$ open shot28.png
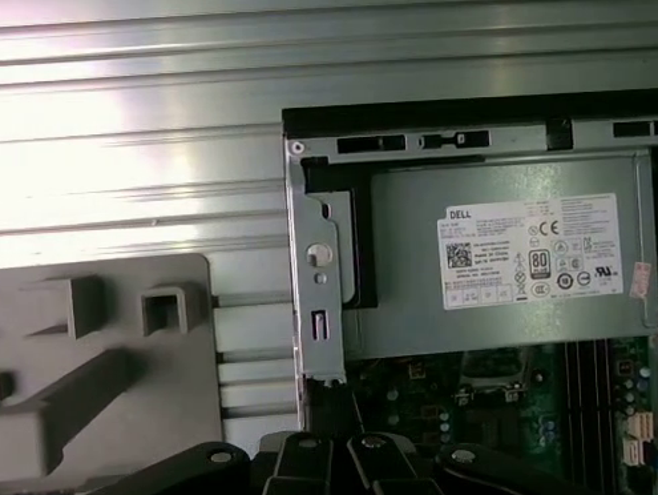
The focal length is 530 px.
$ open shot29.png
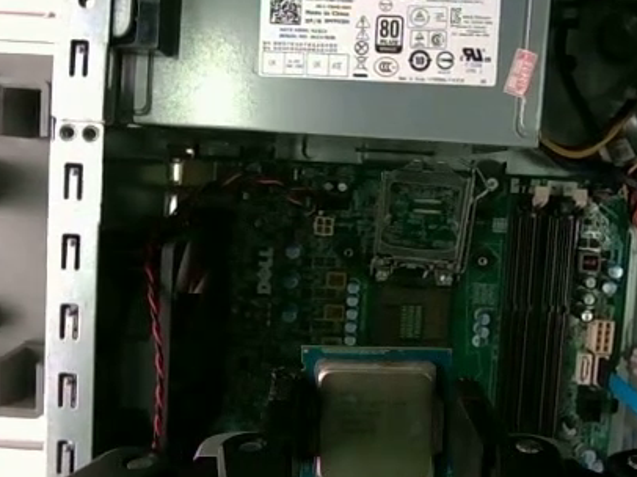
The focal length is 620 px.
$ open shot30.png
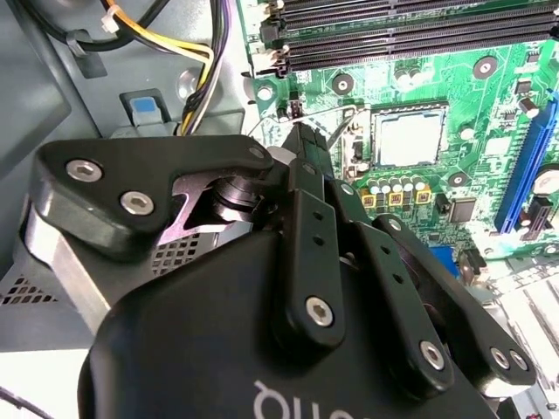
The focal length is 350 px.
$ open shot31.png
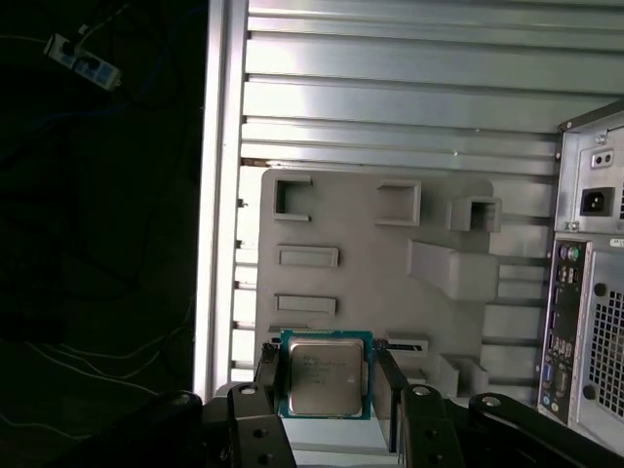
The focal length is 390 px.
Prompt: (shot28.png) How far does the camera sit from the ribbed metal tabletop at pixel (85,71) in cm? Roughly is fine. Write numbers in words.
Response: Thirty-six centimetres

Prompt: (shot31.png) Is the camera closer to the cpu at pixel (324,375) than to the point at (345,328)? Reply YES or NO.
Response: YES

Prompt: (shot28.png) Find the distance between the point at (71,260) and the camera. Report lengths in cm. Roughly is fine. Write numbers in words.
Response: Thirty-six centimetres

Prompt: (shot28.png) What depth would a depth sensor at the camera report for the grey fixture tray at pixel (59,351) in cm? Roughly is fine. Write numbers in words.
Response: Thirty-six centimetres

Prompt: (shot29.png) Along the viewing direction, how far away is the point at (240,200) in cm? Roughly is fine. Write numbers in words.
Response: Thirty-five centimetres

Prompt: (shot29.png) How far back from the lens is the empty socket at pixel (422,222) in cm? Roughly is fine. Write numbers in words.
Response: Thirty-four centimetres

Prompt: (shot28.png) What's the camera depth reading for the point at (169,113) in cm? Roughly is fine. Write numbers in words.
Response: Thirty-six centimetres

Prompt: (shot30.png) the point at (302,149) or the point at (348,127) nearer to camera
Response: The point at (302,149)

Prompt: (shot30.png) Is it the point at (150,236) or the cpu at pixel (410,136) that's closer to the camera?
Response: The point at (150,236)

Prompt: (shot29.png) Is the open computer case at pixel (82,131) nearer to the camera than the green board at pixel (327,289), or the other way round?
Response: The open computer case

